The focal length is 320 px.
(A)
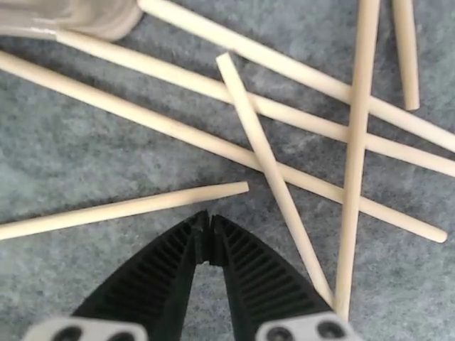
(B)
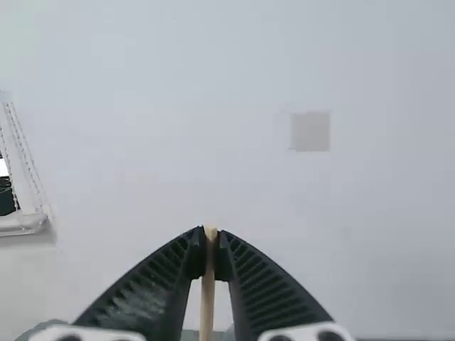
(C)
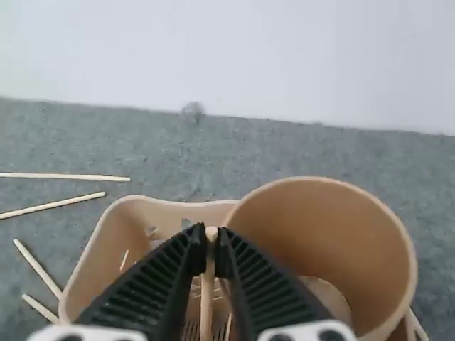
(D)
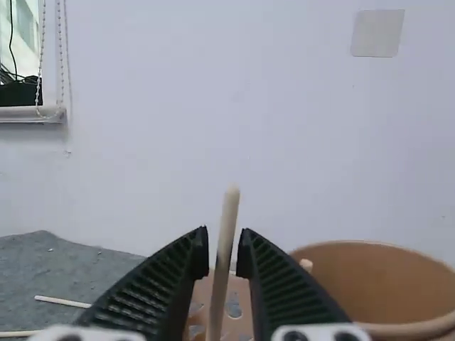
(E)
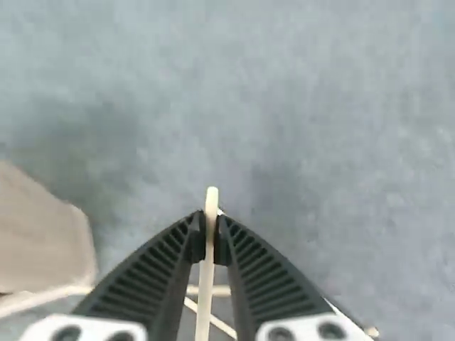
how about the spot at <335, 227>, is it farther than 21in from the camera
No
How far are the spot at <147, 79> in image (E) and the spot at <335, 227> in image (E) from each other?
Roughly 9in
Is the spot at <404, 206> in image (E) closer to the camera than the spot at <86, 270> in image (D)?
Yes
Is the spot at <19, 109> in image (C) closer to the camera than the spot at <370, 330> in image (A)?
No
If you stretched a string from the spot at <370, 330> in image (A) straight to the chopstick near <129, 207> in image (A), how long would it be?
Roughly 5in
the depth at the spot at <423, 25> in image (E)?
Roughly 15in
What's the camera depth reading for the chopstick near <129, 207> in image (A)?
Roughly 5in
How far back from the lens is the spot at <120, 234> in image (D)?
Roughly 24in
